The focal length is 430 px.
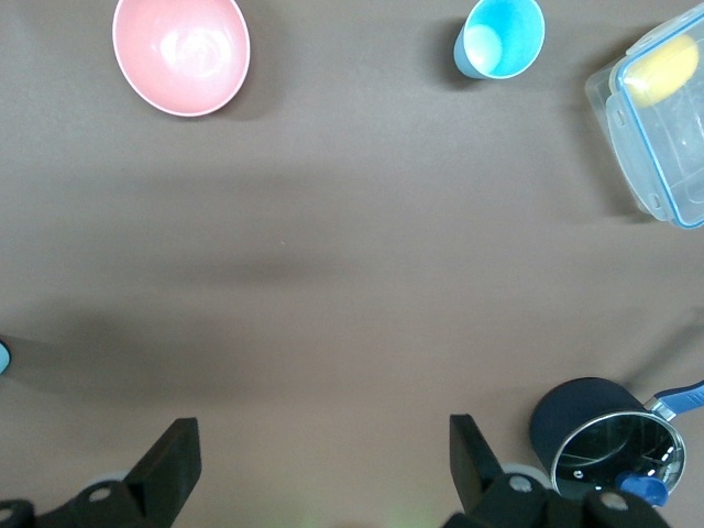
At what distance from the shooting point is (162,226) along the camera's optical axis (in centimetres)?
52.4

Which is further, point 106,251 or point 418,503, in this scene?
point 418,503

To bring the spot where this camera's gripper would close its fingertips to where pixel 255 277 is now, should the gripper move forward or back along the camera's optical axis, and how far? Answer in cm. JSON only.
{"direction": "forward", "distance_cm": 38.2}

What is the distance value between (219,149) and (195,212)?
8.4 cm

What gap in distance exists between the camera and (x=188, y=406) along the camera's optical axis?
0.601 meters

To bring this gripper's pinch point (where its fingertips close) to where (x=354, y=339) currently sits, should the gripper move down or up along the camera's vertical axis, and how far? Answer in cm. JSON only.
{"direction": "down", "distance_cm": 3.9}

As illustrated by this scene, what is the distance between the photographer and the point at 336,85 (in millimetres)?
480

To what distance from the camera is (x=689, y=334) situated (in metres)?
0.583

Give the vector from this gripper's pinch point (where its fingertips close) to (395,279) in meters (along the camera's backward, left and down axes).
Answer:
(-0.387, -0.063, -0.041)

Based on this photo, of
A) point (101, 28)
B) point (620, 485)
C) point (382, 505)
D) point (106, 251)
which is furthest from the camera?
point (382, 505)

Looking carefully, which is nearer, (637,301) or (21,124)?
(21,124)

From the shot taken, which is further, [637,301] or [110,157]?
[637,301]

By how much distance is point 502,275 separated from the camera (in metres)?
0.552

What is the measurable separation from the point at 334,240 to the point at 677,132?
1.282ft

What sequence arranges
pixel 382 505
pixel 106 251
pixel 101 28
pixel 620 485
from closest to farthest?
pixel 101 28 → pixel 106 251 → pixel 620 485 → pixel 382 505

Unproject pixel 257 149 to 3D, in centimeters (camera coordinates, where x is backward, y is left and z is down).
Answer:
(-49.9, 11.4, -13.7)

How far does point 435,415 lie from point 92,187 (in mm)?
542

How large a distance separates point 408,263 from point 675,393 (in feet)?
1.208

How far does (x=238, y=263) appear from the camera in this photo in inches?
21.26

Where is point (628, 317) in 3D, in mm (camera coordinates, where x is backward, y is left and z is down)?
(-574, -372, 70)

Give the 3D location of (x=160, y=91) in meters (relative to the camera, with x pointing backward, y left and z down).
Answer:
(-0.446, 0.205, -0.184)

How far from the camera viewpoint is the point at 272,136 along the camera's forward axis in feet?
1.623

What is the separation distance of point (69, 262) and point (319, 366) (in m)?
0.348

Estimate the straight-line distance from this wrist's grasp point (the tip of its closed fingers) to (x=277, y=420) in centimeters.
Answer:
48.6

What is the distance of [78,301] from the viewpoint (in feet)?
1.808

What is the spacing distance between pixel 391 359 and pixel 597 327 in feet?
0.938

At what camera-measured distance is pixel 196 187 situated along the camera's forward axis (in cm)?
51.1
